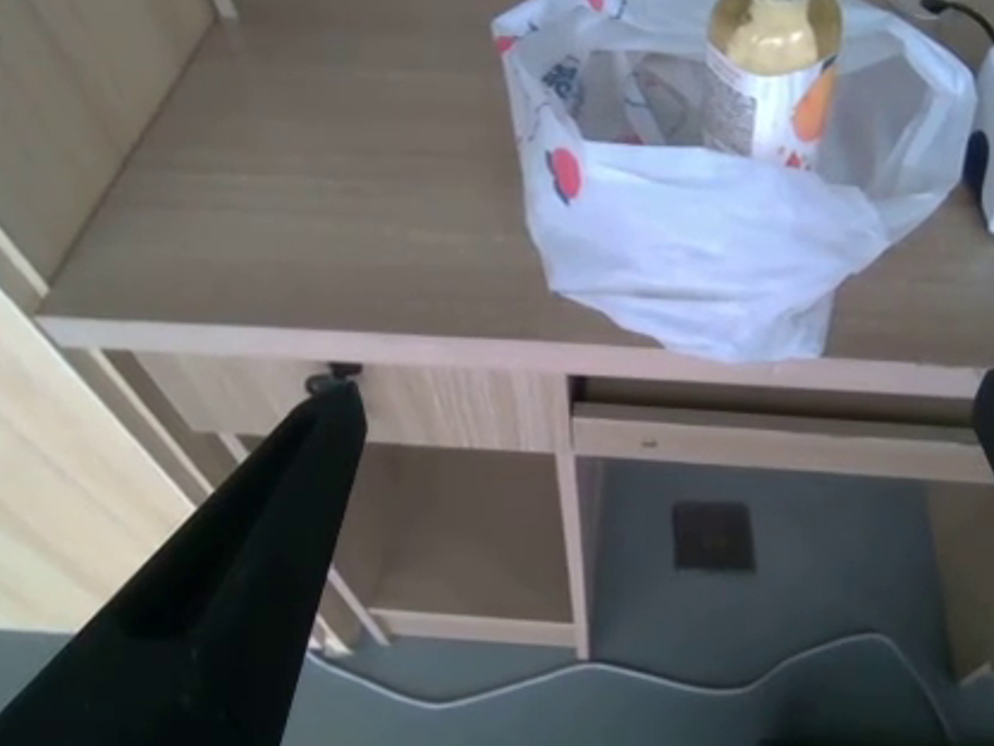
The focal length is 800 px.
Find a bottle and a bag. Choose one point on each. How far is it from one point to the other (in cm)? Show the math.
Bottle: at (775, 29), depth ≈ 39.0 cm
Bag: at (701, 242), depth ≈ 40.4 cm
Gap in the image plane ≈ 10.8 cm
Depth gap = 40.4 − 39.0 = 1.4 cm
Straight-line distance = √(gap in the image plane² + depth gap²) = √(10.8² + 1.4²) = 10.9 cm
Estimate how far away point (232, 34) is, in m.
0.64
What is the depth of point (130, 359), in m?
0.56
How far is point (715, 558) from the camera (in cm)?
115.4
